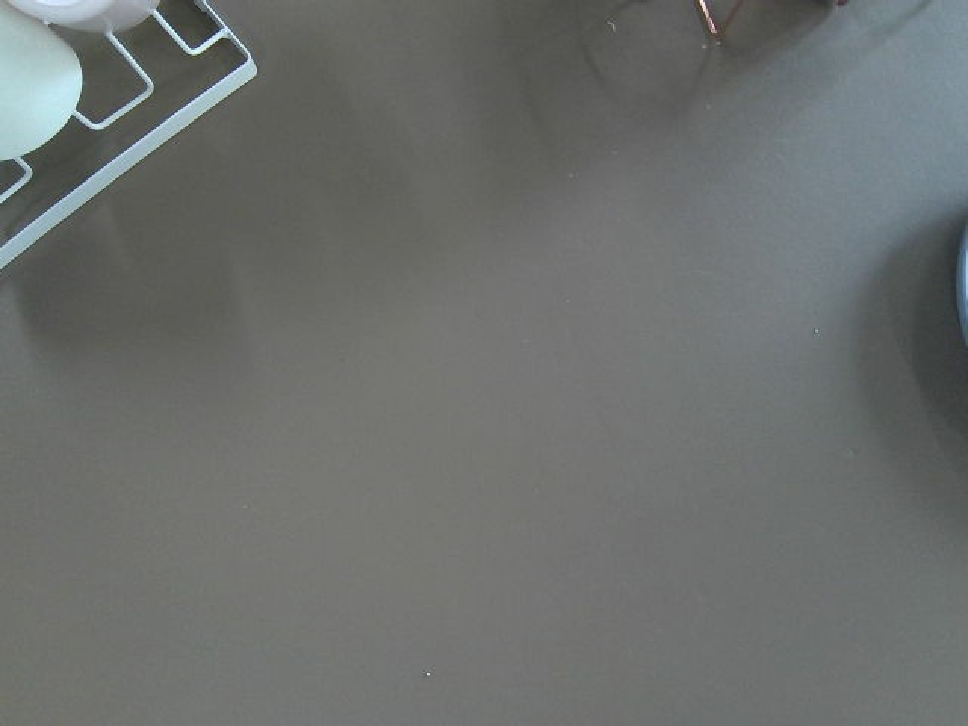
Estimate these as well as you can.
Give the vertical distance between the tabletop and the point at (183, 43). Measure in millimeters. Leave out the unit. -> 15
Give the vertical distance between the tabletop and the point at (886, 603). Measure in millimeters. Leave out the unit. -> 0
